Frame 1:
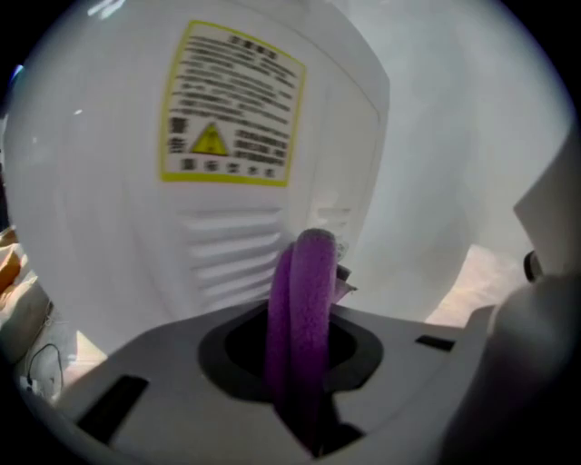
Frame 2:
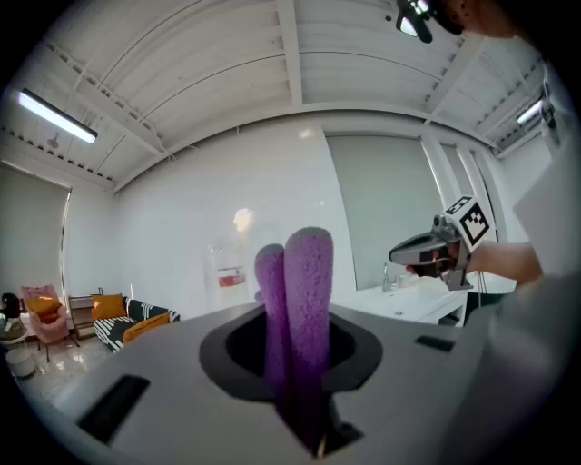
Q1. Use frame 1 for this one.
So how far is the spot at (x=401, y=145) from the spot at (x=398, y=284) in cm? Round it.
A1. 40 centimetres

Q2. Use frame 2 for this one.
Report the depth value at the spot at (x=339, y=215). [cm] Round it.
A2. 116 centimetres

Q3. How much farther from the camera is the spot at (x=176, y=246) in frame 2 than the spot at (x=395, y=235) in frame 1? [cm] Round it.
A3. 100 centimetres

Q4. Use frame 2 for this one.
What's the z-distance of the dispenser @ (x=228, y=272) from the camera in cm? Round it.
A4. 71 centimetres

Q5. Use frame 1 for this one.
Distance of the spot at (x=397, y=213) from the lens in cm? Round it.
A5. 32 centimetres

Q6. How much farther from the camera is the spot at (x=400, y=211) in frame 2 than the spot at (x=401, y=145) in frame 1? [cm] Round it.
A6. 95 centimetres

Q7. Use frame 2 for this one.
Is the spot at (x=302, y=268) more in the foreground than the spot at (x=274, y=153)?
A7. Yes

